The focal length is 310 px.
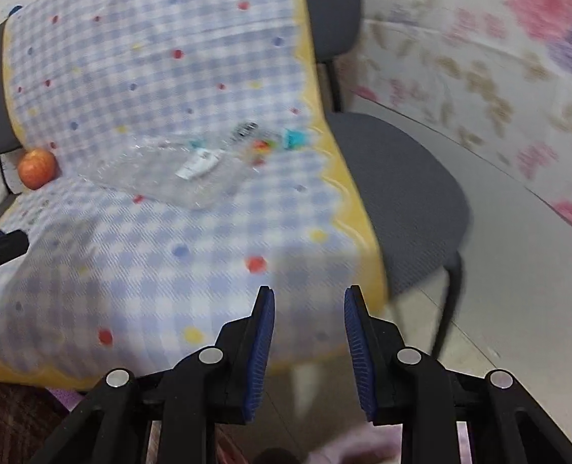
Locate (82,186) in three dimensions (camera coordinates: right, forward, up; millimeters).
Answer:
(-299, 384, 63)

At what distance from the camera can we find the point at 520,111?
0.326 m

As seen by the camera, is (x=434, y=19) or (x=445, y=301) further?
(x=434, y=19)

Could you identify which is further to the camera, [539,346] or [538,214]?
[539,346]

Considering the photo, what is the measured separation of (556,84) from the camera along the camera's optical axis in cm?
25.2

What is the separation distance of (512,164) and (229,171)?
1.357ft

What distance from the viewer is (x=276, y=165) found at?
0.365 m

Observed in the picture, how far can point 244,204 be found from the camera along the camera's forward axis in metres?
0.311

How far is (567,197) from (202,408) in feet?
1.582

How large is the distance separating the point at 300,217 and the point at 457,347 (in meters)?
0.580

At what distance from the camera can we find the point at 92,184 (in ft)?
1.279

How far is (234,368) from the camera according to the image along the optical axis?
0.078m

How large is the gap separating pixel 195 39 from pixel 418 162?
38.0 centimetres

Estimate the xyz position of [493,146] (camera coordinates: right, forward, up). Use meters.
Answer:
(0.325, 0.399, 0.132)

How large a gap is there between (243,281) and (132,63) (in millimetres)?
410

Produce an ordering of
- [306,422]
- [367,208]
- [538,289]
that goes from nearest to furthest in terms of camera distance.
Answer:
[367,208] → [538,289] → [306,422]

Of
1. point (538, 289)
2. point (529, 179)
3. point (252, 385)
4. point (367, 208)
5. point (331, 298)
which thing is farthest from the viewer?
point (538, 289)

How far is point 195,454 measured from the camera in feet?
0.155

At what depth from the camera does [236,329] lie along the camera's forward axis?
94 millimetres

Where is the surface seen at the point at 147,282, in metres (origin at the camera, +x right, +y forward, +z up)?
(-0.117, 0.243, -0.043)

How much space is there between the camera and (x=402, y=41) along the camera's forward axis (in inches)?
18.63

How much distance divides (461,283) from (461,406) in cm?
25.0

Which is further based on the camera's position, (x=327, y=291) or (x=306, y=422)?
(x=306, y=422)
